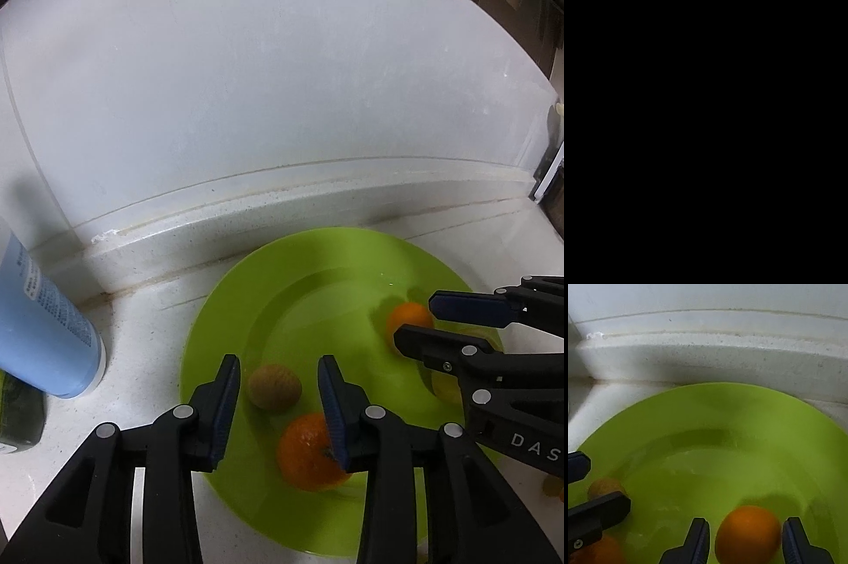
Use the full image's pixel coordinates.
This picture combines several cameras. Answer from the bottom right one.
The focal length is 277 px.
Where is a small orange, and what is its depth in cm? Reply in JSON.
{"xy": [748, 538], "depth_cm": 10.7}
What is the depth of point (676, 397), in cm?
18.7
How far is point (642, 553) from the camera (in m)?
0.149
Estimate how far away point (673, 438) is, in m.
0.181
